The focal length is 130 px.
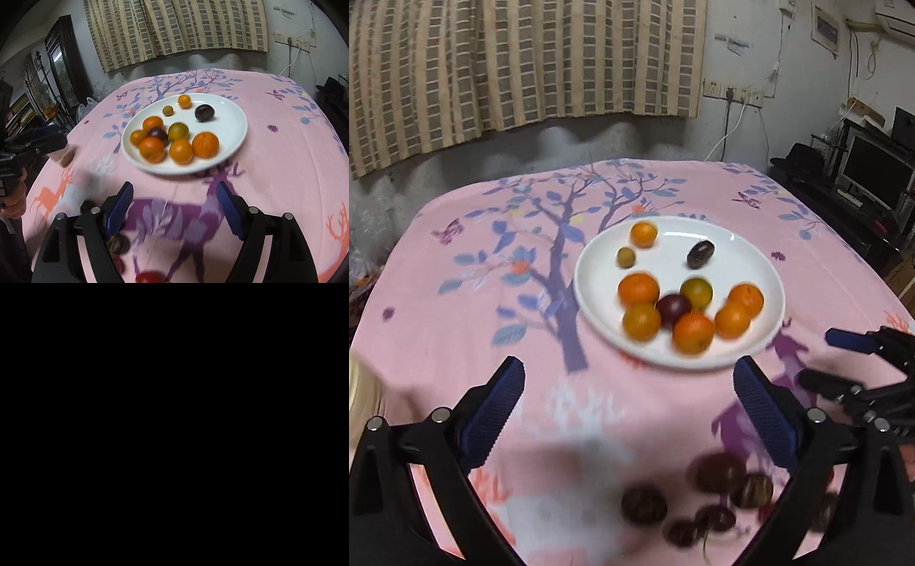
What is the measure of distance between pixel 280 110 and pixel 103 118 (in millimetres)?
557

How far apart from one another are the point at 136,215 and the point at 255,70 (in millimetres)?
1102

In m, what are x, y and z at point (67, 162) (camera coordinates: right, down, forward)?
(-0.317, 0.042, 0.299)

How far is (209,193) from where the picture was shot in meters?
0.177

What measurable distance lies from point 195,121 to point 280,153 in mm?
190

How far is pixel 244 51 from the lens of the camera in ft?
2.209

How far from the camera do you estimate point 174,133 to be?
23.6 centimetres

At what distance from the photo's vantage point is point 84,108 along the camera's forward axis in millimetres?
1043

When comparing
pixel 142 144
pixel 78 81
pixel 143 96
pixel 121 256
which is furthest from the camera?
pixel 78 81

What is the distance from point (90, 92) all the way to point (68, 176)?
151.7 centimetres

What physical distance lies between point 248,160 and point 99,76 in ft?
5.319

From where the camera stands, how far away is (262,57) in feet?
2.129

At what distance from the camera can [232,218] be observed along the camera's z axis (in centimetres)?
7.7

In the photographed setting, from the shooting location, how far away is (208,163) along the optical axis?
0.564ft

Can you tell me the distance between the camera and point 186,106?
327mm

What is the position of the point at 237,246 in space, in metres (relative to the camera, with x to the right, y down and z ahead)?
(0.074, 0.117, 0.116)

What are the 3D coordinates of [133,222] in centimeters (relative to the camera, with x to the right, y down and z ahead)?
(-6.0, 10.9, 16.8)

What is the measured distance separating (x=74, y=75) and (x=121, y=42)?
0.695 meters

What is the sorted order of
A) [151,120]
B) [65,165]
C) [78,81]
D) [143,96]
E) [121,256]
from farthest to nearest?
[78,81]
[143,96]
[65,165]
[151,120]
[121,256]

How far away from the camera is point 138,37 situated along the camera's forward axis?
2.257 feet

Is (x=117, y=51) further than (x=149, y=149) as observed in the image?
Yes

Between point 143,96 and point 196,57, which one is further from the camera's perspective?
point 196,57

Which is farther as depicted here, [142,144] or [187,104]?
[187,104]
